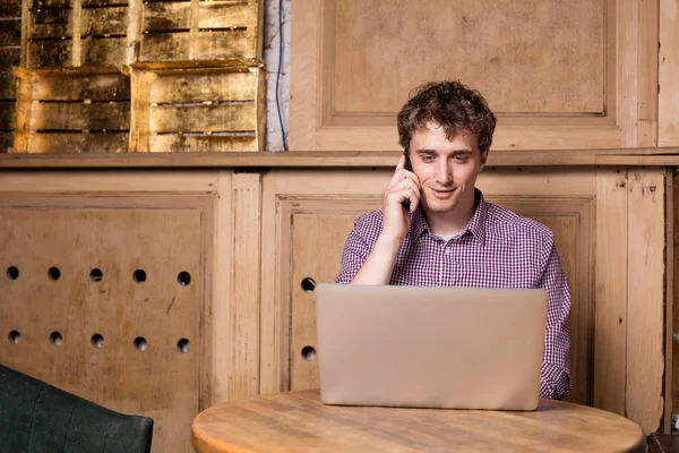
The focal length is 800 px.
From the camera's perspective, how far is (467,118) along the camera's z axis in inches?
87.4

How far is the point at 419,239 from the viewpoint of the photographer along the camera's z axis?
2.27 m

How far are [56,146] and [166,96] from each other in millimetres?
483

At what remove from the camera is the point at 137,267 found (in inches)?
110

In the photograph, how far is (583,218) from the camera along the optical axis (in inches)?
101

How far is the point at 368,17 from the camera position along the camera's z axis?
2812 mm

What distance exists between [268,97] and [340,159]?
50 cm

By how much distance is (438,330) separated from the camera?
1.47m

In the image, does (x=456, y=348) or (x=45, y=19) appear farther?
(x=45, y=19)

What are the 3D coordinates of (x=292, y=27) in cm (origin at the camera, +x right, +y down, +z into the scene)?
(-17, -71, 285)

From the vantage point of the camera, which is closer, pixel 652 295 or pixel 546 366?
pixel 546 366

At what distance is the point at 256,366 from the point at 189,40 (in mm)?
1213

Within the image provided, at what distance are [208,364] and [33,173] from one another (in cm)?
95

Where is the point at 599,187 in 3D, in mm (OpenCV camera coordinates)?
(824, -124, 2531)

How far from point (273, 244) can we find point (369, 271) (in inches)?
28.0

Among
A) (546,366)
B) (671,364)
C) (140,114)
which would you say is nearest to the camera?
(546,366)

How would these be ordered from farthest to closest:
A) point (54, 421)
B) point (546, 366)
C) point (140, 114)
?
1. point (140, 114)
2. point (546, 366)
3. point (54, 421)

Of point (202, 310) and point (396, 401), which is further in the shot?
point (202, 310)

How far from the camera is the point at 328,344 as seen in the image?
4.96 feet

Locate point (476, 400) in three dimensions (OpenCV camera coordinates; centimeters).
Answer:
(27, 34, 154)

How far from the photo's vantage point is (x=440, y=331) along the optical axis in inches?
57.8

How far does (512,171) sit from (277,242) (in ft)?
2.68

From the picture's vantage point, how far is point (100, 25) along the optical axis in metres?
3.01
